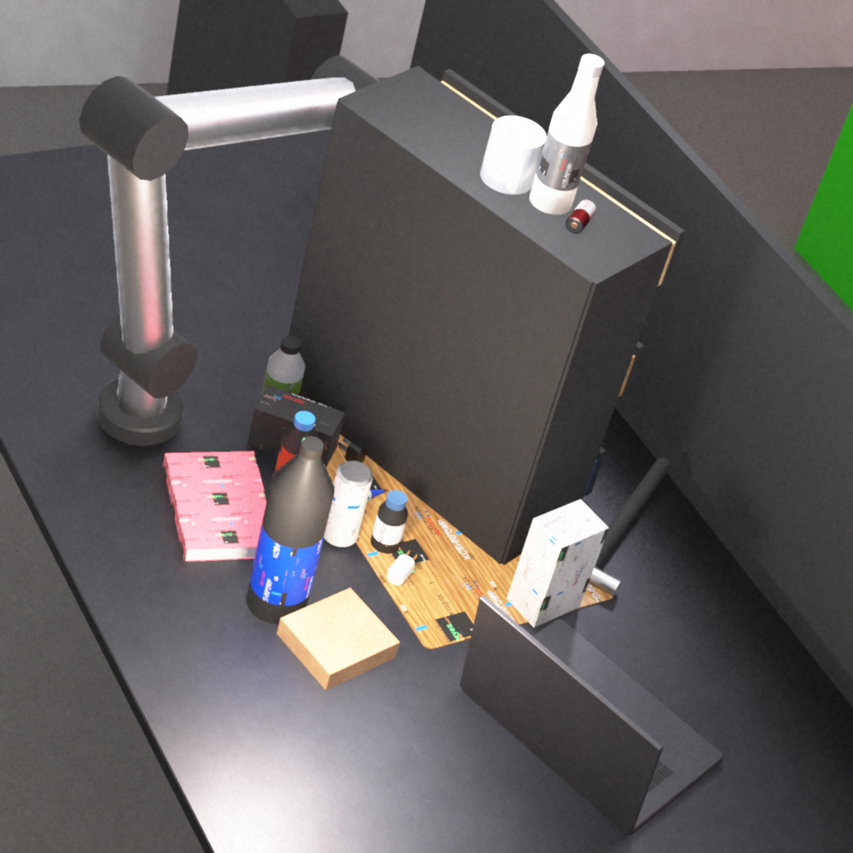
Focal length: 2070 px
Input: Need depth of the mug @ [513, 154] from the camera. Use a full sentence.
Output: The photo places the mug @ [513, 154] at a depth of 2.82 meters.
Input: Let me know the depth of the box @ [282, 415]. Use a full sentence.
Output: The photo places the box @ [282, 415] at a depth of 3.13 meters.
Input: need distance the box @ [282, 415] to point [659, 670]
Use a full sentence.
Output: The actual distance between the box @ [282, 415] and point [659, 670] is close to 0.68 meters.
Input: How far back from the lens is the plug @ [401, 569]? Use a full sentence.
Output: By my estimate, the plug @ [401, 569] is 3.01 meters from the camera.
